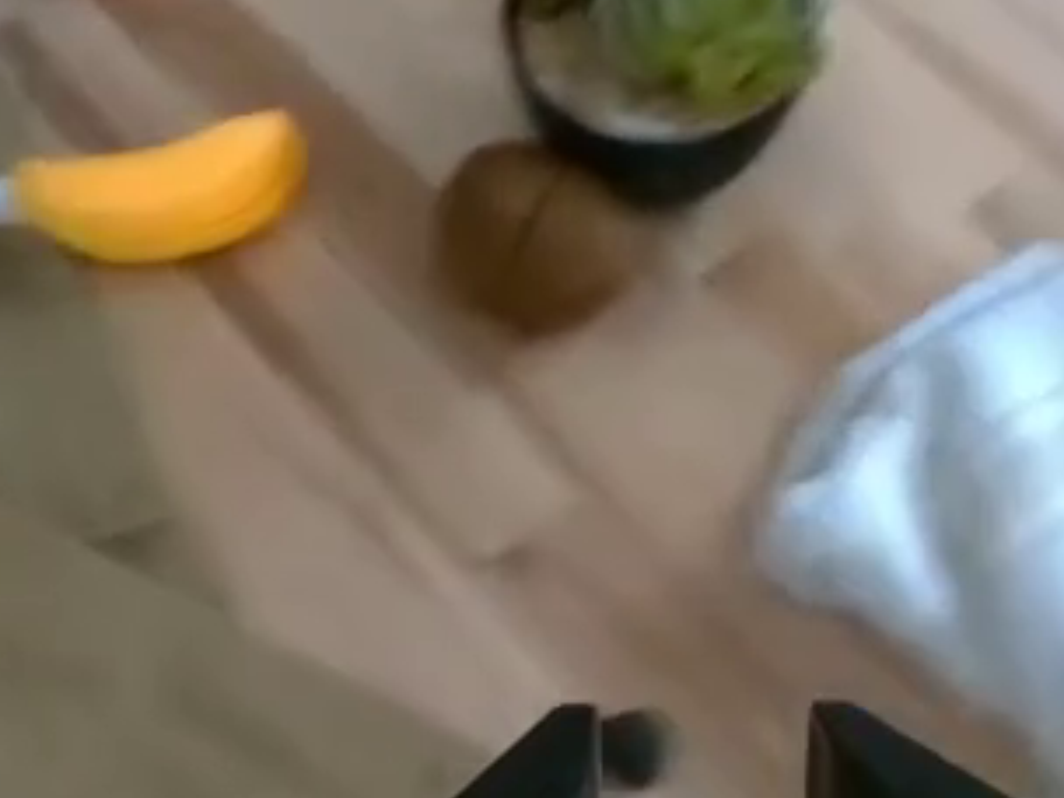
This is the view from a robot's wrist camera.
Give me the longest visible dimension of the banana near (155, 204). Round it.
9 centimetres
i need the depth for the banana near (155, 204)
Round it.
37 centimetres
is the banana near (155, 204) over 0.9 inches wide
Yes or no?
yes
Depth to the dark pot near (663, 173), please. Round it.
36 centimetres
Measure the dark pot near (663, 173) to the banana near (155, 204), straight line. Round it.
16 centimetres
